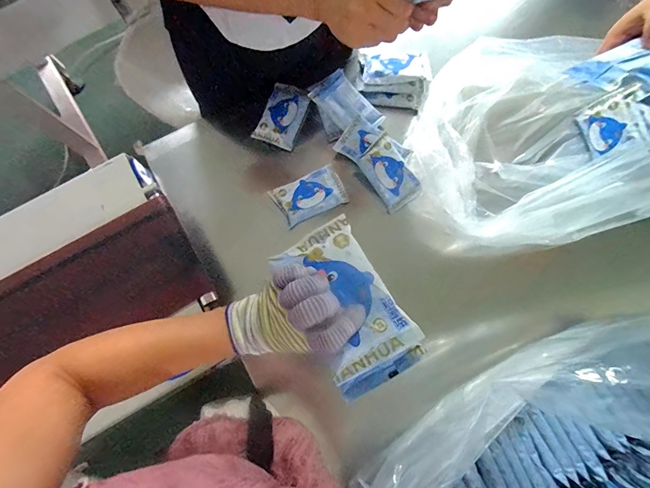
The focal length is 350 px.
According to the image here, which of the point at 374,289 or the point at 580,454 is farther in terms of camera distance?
the point at 580,454

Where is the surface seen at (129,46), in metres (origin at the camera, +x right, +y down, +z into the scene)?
(-0.557, -0.566, 0.982)

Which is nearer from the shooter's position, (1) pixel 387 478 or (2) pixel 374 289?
(2) pixel 374 289

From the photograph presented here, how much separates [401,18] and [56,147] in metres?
1.821

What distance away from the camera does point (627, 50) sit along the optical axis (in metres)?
0.427

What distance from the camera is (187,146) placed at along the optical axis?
2.433 ft

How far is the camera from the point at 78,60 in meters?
1.610

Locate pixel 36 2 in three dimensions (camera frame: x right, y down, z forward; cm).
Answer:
(-62.2, -52.1, 74.1)

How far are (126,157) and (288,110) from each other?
0.322 meters

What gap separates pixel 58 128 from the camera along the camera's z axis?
1555 millimetres

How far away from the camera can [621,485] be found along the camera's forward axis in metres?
0.517

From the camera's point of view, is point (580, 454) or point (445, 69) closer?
point (580, 454)

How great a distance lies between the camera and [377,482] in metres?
0.439

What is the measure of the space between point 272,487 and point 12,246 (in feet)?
1.903

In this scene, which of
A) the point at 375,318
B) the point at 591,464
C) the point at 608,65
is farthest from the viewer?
the point at 591,464

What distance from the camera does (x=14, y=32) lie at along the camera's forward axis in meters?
0.780

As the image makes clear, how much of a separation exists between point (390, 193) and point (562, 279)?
0.936m

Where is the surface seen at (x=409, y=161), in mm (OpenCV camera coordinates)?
(173, -169, 703)

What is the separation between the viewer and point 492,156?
0.698 meters

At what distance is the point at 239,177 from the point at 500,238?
1.800ft

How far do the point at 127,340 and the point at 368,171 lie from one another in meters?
0.487

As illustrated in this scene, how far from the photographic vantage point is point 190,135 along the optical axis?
2.418 ft

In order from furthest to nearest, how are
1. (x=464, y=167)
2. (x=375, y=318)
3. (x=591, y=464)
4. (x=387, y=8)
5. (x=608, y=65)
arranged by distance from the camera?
(x=464, y=167) → (x=591, y=464) → (x=608, y=65) → (x=387, y=8) → (x=375, y=318)
